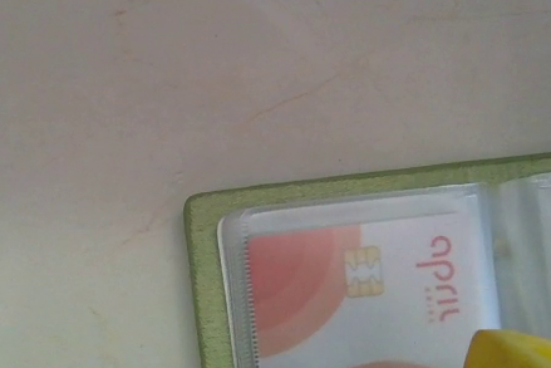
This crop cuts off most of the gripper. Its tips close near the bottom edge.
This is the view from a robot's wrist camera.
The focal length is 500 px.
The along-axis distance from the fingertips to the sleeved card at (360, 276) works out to 28 millimeters.
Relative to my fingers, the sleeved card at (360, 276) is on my right.
